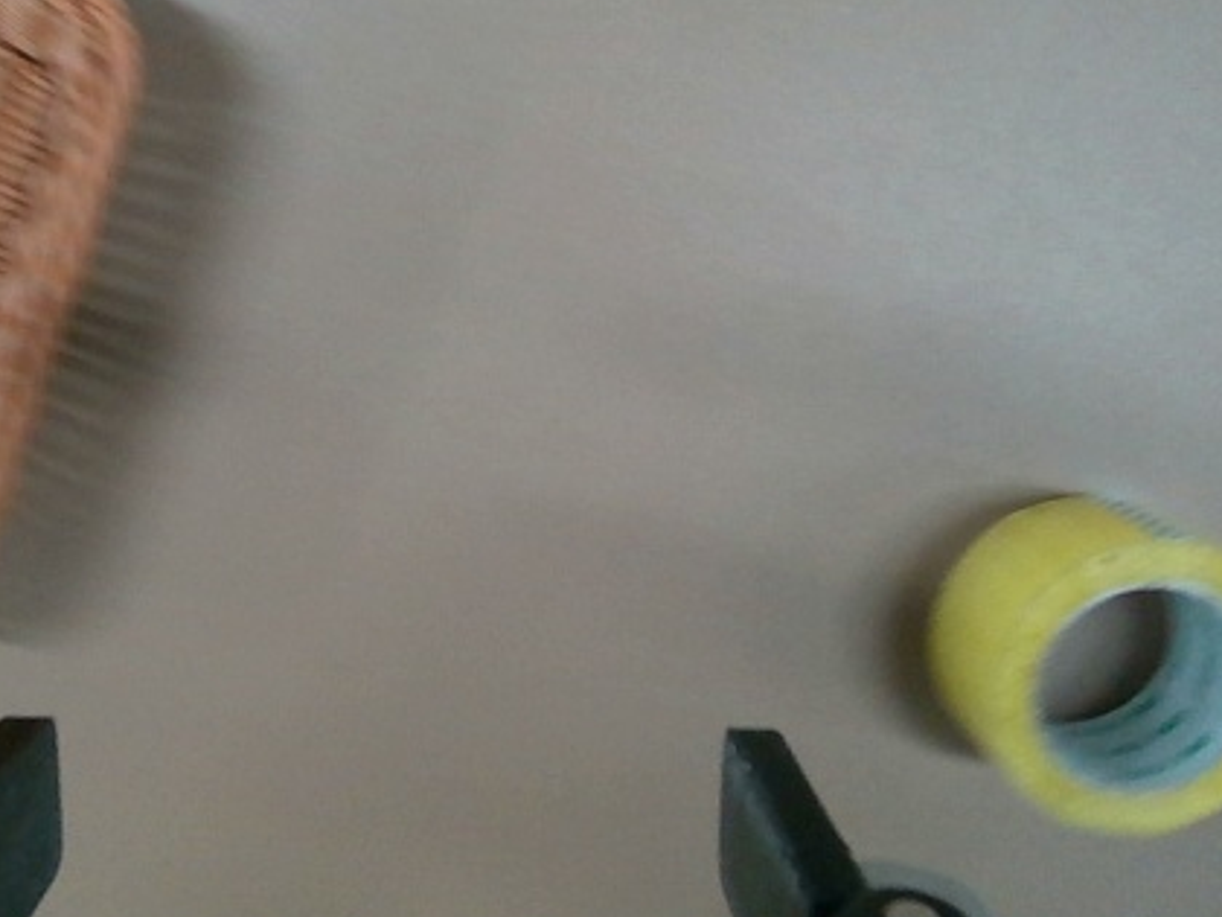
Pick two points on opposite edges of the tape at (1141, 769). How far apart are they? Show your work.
Physical size ≈ 10.6 cm
Edge pixels: (1045, 807), (1182, 533)
Size in the image = sqrt((1182 - 1045)^2 + (807 - 533)^2) = 306 px
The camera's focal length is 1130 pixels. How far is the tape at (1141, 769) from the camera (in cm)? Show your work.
Depth = focal length * physical size / size in the image = 1130 * 10.6 / 306 = 39.1 cm
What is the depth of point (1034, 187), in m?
0.397
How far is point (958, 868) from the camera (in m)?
0.446
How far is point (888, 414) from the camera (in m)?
0.413
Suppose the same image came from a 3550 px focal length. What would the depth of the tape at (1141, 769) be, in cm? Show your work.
Depth = focal length * physical size / size in the image = 3550 * 10.6 / 306 = 123.0 cm
